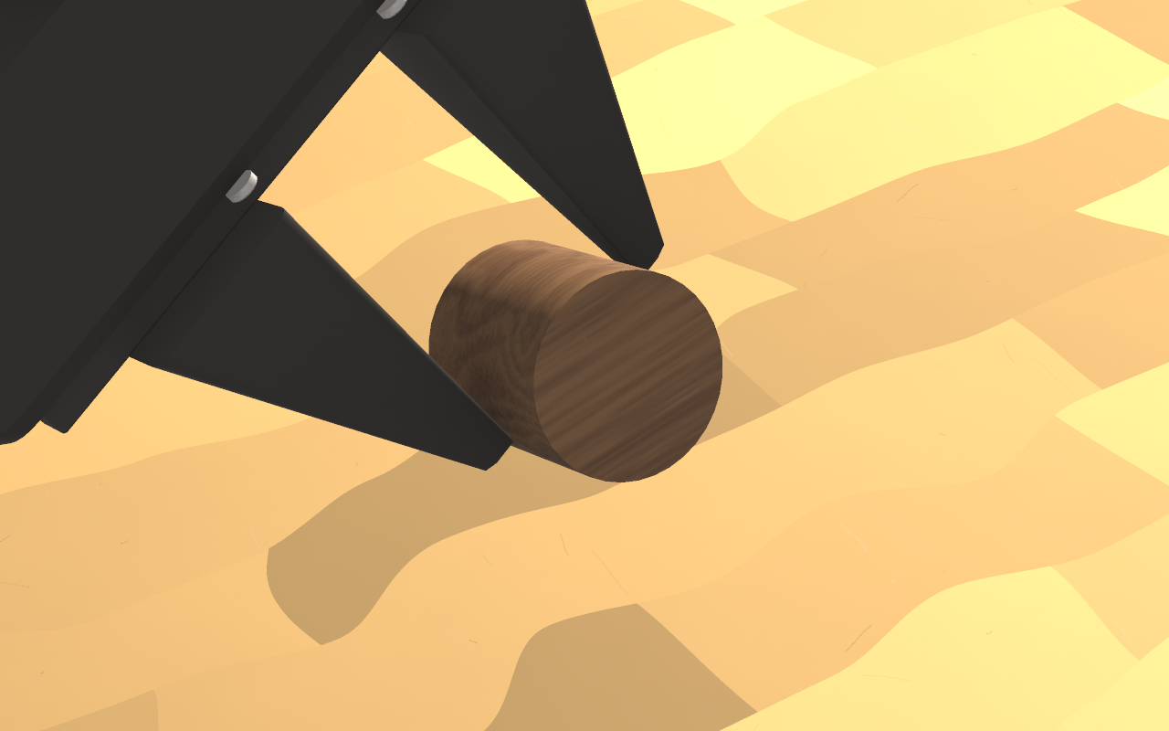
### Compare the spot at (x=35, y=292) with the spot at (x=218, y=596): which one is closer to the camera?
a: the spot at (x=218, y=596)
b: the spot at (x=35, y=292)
b: the spot at (x=35, y=292)

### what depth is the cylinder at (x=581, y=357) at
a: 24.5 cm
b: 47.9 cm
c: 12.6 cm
b: 47.9 cm

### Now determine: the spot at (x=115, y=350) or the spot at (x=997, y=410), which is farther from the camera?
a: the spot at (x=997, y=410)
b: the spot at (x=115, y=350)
a: the spot at (x=997, y=410)

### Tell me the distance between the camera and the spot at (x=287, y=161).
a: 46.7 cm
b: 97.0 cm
a: 46.7 cm

